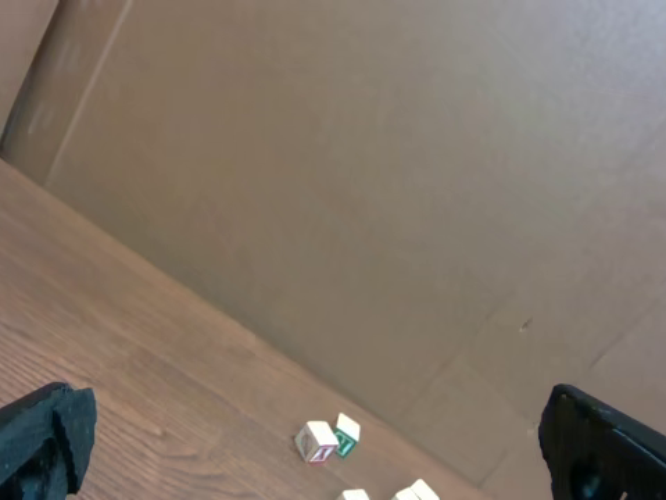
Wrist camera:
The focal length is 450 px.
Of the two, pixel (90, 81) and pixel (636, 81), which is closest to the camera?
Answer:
Pixel (636, 81).
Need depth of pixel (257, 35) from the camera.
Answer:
58.8 centimetres.
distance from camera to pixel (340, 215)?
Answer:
61.4 centimetres.
